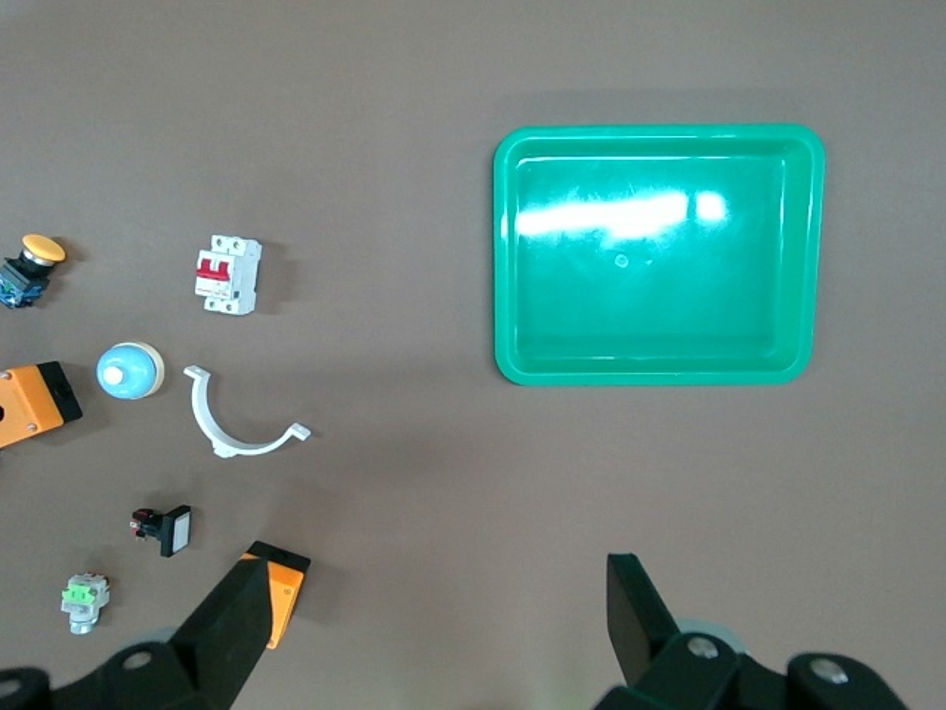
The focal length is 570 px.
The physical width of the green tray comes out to 328 millimetres.
